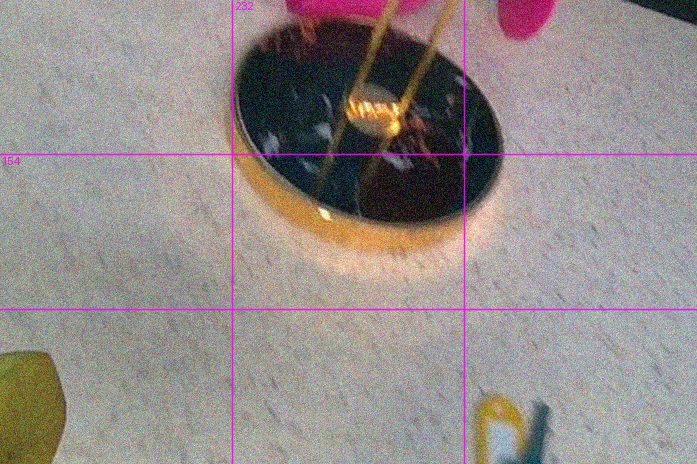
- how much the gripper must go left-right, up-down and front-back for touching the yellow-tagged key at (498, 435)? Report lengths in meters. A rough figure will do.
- Right: 0.05 m, down: 0.16 m and forward: 0.13 m
